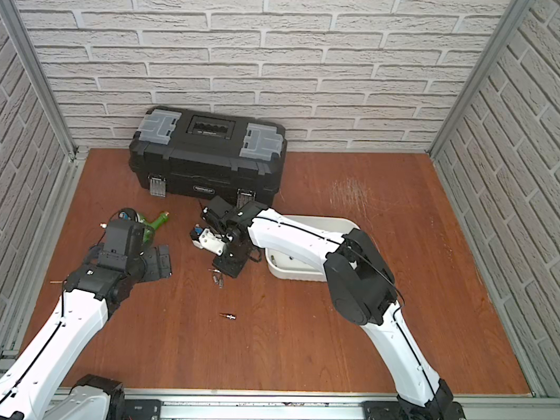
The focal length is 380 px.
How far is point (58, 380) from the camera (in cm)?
47.3
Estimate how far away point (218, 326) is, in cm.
87.6
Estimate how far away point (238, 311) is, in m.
0.900
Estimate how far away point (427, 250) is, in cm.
100.3
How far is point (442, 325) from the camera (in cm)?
87.9
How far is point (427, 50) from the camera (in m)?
0.993
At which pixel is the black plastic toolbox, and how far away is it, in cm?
(190, 153), 98.5 cm
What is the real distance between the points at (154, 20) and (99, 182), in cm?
49.9
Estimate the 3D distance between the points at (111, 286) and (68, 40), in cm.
70.7
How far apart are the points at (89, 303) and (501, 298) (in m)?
0.983
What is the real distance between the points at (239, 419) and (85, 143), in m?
0.924
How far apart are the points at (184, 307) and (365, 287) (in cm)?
46.3
